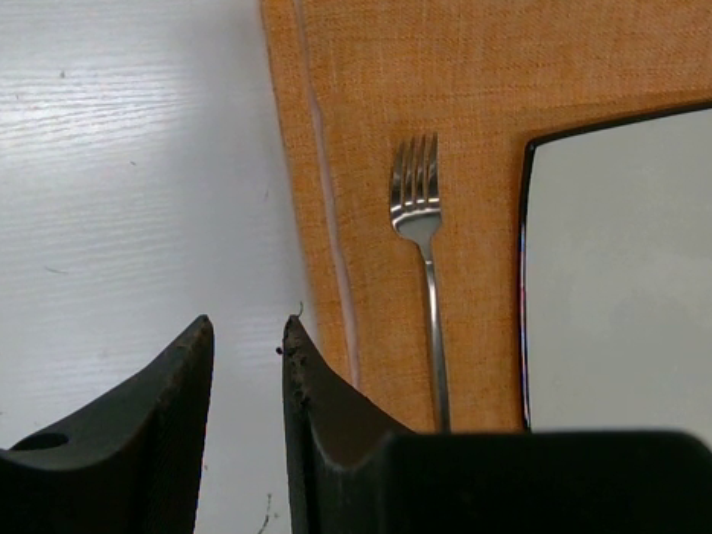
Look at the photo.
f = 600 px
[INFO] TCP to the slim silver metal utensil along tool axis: 138 mm
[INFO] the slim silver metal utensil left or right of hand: right
